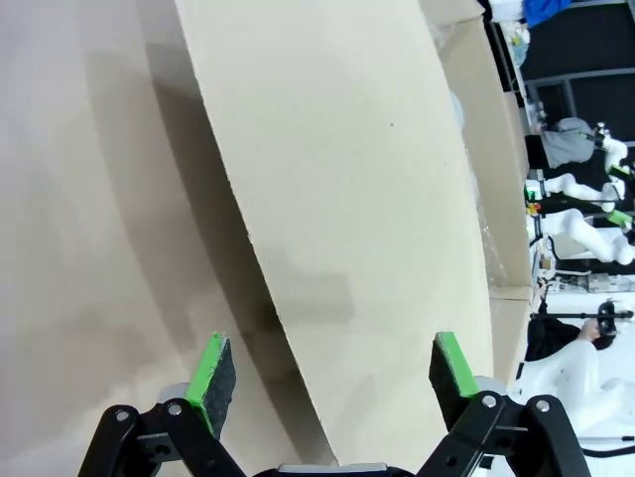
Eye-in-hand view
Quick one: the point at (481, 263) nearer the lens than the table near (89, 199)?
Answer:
no
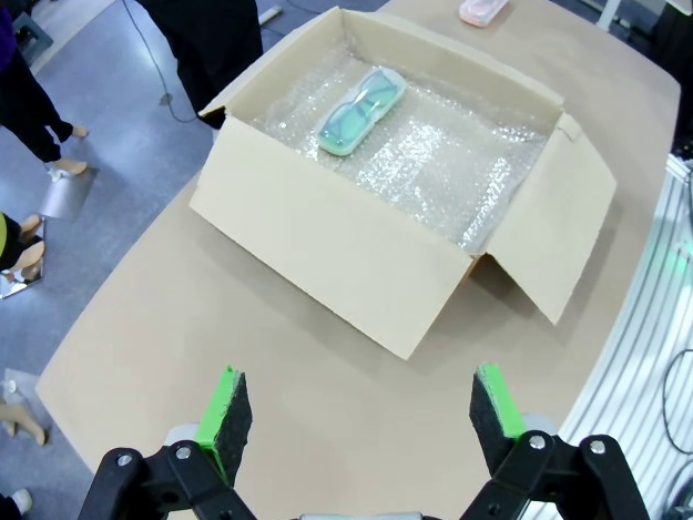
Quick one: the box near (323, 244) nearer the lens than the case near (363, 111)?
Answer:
yes
